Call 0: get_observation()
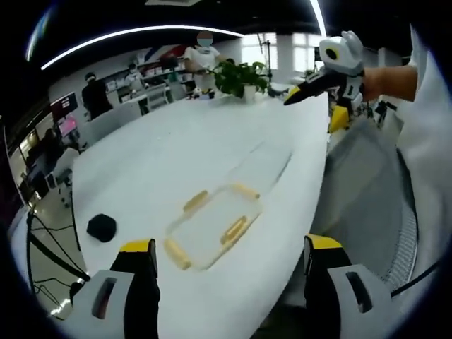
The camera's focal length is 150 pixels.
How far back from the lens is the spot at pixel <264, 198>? ~301 millimeters.
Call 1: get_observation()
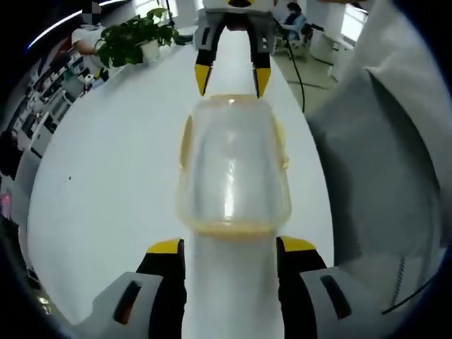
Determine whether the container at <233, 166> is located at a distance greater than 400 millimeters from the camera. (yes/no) No.
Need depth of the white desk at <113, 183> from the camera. ~220 millimeters.
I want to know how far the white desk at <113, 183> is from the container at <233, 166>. ~229 millimeters.
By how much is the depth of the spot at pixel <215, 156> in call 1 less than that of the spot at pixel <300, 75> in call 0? 3658 millimeters.
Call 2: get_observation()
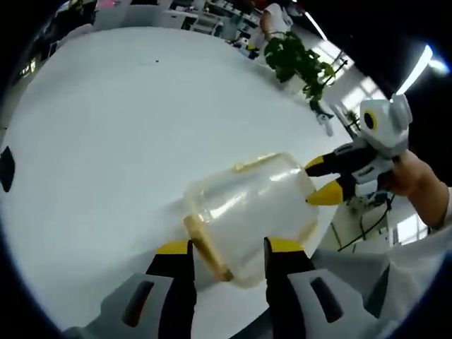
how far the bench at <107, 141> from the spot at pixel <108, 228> ~122 millimeters.
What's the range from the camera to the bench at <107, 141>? ~159 millimeters.
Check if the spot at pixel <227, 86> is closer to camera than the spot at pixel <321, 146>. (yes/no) Yes.
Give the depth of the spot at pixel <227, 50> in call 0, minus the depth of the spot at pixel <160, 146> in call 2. 4579 millimeters.
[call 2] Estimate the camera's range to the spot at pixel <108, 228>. ~118 millimeters.
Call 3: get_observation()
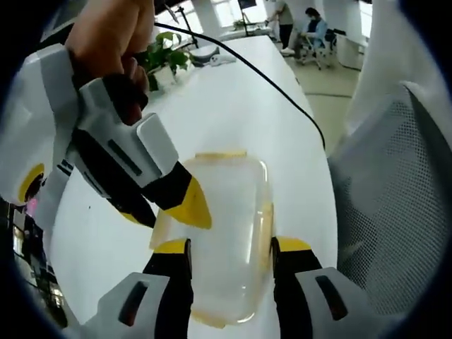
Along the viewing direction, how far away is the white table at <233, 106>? ~343 millimeters.
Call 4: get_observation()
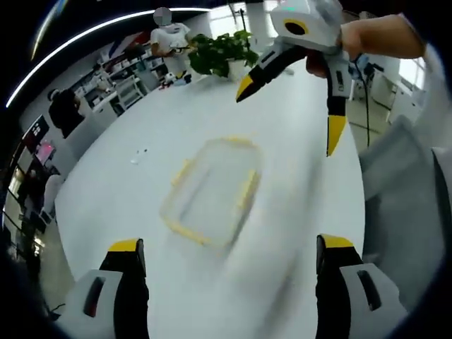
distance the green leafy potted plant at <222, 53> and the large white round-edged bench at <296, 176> ~612 millimeters.
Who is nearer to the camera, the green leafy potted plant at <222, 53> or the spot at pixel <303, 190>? The spot at pixel <303, 190>.
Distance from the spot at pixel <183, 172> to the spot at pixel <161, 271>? ~218 millimeters.
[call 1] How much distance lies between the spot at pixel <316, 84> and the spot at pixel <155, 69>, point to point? ~2310 millimeters.
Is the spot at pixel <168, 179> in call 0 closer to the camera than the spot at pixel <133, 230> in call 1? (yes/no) No.
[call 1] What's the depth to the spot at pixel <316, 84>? ~1767 millimeters.
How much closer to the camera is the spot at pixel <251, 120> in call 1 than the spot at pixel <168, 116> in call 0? 552 millimeters.
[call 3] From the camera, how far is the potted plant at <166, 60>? ~459 millimeters.
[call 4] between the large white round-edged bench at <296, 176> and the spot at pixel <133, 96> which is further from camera The spot at pixel <133, 96>.
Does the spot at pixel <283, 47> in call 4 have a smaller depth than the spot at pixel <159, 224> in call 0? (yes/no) Yes.
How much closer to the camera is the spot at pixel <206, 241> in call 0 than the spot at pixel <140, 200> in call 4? 65 millimeters.
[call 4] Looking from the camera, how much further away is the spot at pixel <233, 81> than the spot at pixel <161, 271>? ~462 millimeters.
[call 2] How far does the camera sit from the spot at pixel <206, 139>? ~245 millimeters.
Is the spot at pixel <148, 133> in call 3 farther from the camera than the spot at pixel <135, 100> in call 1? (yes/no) No.
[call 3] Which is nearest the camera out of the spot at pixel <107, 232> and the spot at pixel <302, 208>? The spot at pixel <302, 208>.
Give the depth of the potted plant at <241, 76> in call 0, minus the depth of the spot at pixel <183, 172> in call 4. 431 millimeters.
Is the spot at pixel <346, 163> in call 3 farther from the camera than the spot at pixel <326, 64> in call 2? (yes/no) No.
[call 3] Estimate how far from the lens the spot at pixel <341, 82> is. ~1641 millimeters.
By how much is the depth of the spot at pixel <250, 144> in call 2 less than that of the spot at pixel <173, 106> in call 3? 147 millimeters.
